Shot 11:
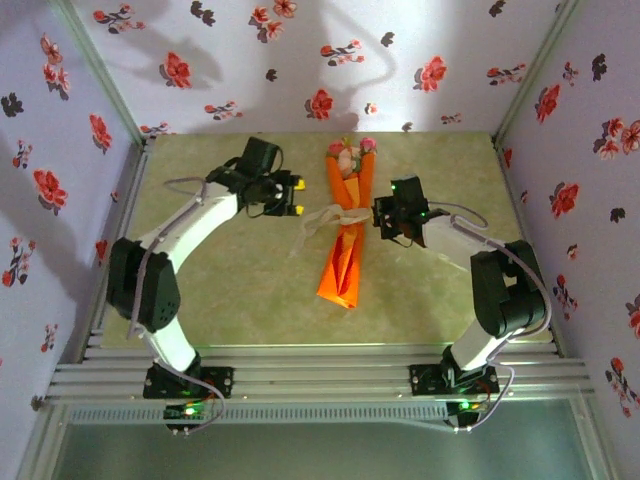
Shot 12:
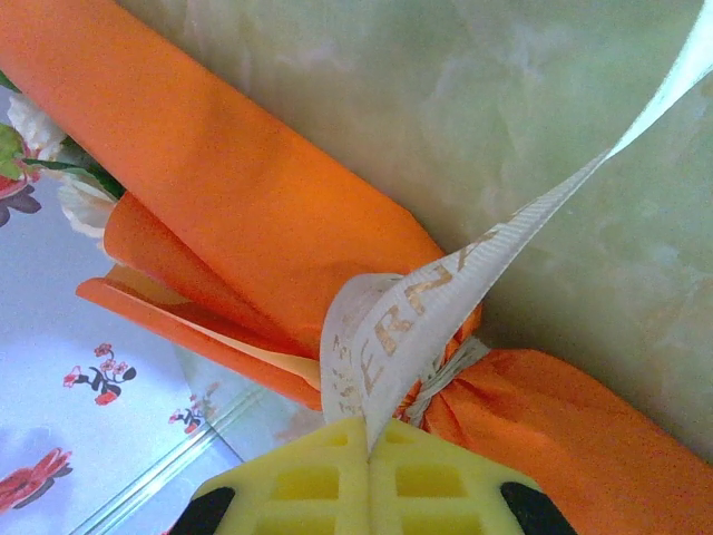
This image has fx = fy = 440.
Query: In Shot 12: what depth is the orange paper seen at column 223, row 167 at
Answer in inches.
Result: 6.2 in
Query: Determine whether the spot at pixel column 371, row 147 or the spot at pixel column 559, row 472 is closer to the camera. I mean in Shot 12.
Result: the spot at pixel column 559, row 472
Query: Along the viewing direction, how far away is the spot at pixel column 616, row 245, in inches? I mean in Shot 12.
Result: 4.8 in
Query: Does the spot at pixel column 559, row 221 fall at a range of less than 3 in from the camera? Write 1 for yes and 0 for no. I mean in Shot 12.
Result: 0
